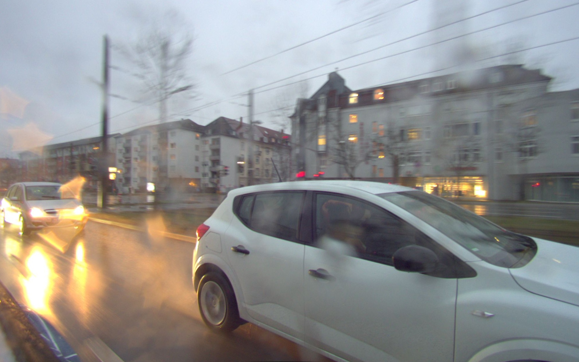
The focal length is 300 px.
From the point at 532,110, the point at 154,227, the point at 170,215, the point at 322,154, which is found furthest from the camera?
the point at 322,154

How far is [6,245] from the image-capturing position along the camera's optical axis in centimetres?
793

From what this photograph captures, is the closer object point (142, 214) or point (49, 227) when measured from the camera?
point (49, 227)

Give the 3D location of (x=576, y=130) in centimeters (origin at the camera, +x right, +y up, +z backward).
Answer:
(2822, 468, -2911)

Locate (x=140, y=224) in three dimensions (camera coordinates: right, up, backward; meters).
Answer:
(-4.98, -1.50, -10.39)

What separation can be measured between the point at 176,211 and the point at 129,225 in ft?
23.1

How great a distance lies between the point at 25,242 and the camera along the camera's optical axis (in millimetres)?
8108

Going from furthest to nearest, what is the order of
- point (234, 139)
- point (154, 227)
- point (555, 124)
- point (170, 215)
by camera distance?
1. point (234, 139)
2. point (555, 124)
3. point (170, 215)
4. point (154, 227)

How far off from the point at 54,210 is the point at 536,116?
41.0 metres

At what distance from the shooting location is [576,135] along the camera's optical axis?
2909cm

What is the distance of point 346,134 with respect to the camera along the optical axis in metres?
47.6

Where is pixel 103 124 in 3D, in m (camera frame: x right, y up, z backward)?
(-8.75, 2.62, -14.54)

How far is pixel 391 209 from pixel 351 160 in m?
38.9

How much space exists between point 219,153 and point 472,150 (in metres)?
53.9

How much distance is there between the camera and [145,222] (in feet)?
35.1

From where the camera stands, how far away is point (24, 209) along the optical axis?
9825mm

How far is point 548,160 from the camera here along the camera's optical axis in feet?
99.6

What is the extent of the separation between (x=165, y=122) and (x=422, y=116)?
38.7 meters

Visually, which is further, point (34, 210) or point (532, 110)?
point (532, 110)

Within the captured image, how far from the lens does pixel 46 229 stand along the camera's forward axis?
32.6ft

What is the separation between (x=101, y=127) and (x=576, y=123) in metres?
39.9

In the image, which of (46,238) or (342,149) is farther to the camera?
(342,149)

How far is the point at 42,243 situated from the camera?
9914 mm
